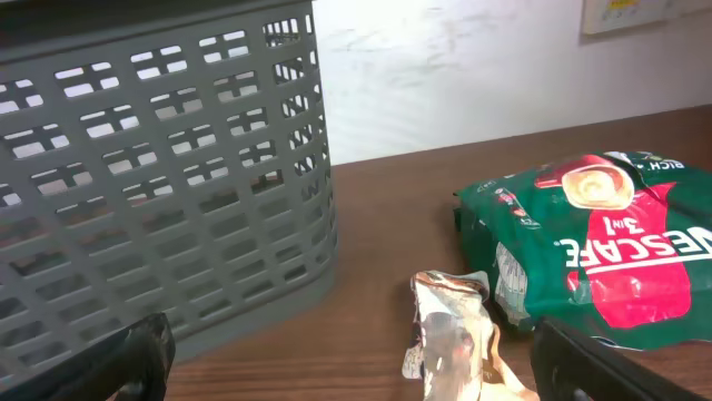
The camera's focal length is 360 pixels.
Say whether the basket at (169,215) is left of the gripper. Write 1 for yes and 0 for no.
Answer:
1
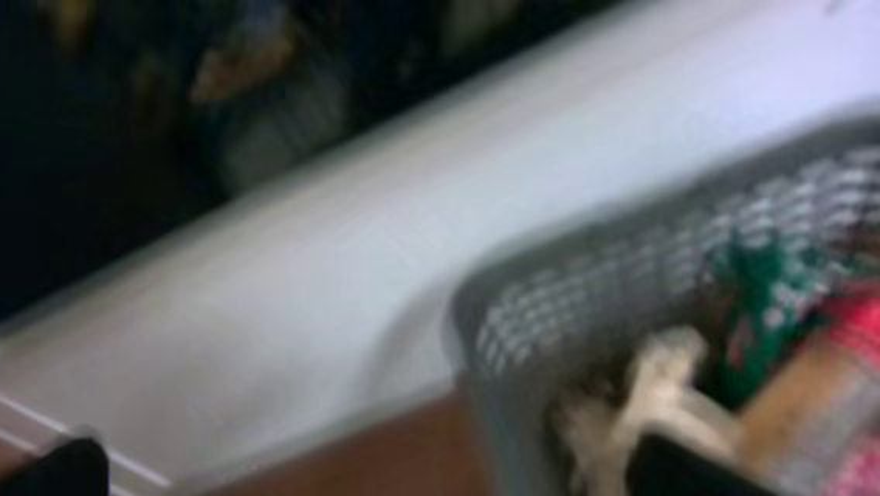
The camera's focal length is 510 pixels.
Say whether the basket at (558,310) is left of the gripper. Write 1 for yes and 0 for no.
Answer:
0
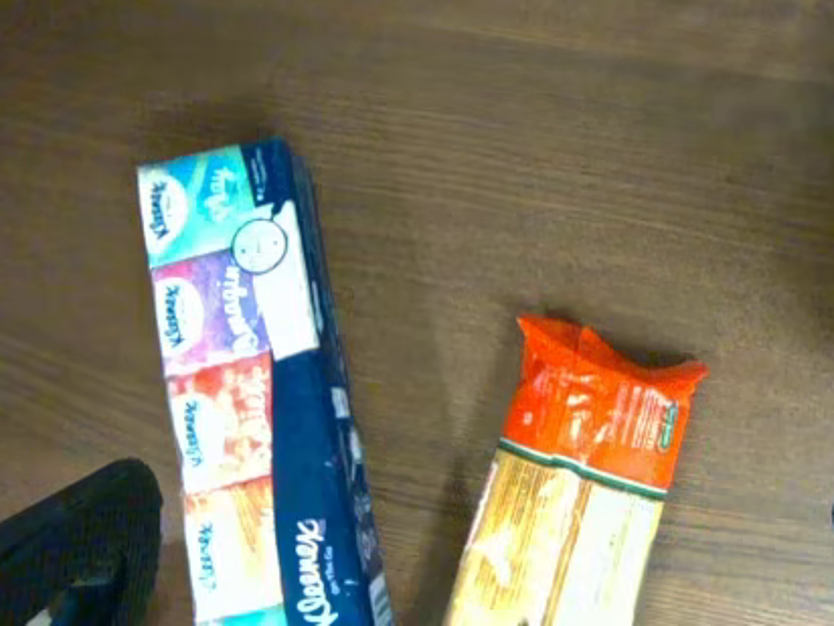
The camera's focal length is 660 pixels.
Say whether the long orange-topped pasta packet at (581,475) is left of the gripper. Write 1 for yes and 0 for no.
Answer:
0
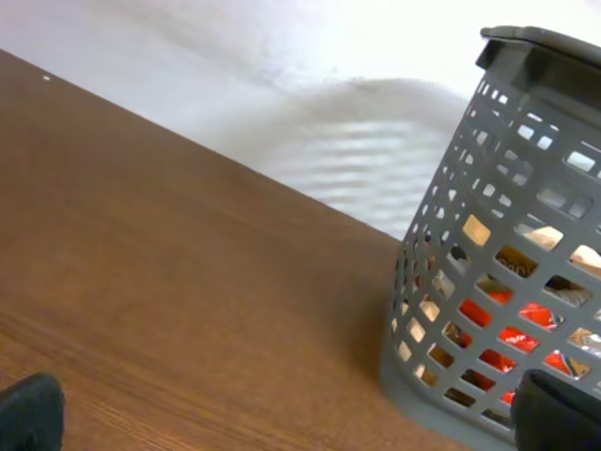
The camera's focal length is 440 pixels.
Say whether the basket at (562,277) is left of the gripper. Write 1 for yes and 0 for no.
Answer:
0
